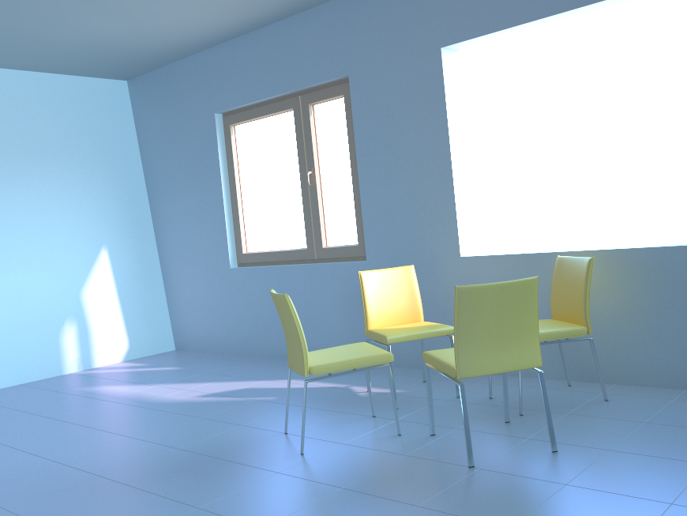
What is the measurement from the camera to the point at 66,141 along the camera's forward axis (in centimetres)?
600

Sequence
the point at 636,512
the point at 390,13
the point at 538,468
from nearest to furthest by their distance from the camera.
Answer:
the point at 636,512 → the point at 538,468 → the point at 390,13

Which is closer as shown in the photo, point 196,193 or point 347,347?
point 347,347

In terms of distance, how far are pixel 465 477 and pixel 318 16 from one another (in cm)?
339

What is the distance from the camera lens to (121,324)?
19.9ft

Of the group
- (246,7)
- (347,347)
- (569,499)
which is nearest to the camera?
(569,499)

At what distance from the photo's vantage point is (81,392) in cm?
492

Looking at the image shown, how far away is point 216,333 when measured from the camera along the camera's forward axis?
596 centimetres

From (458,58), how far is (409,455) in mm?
2530

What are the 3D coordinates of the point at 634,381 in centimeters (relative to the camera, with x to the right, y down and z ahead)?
(150, 64, 358)

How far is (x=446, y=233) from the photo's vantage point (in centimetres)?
428

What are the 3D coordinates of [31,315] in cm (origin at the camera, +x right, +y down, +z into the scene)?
(-243, 45, 555)

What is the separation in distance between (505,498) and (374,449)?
780mm

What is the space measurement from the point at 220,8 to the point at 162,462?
9.85 feet

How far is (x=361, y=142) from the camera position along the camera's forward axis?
4.67 m

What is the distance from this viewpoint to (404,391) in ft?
13.1

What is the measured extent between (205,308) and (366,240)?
1941 millimetres

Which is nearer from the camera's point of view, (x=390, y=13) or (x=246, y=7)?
(x=390, y=13)

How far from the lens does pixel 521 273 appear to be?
3.96m

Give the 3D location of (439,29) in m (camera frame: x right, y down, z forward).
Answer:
(0.58, -1.37, 4.16)

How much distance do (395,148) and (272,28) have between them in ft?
4.81

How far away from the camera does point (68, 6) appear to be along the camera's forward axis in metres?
4.40
